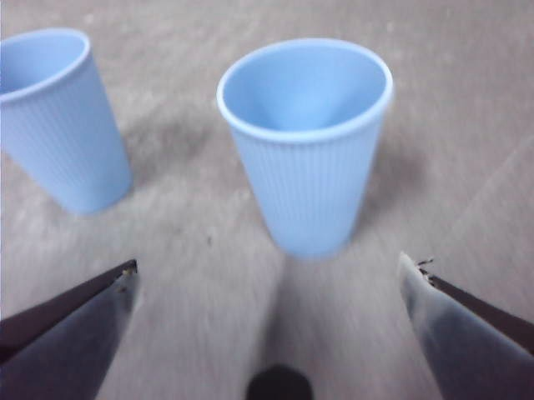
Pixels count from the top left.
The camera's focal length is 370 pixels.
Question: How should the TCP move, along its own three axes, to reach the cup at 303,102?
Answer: 2 centimeters right, 5 centimeters up, 11 centimeters forward.

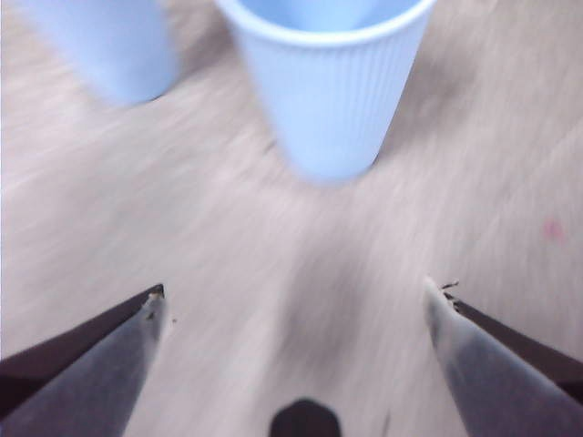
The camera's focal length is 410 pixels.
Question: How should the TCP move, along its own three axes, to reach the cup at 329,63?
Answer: 1 centimeter right, 7 centimeters up, 4 centimeters forward.

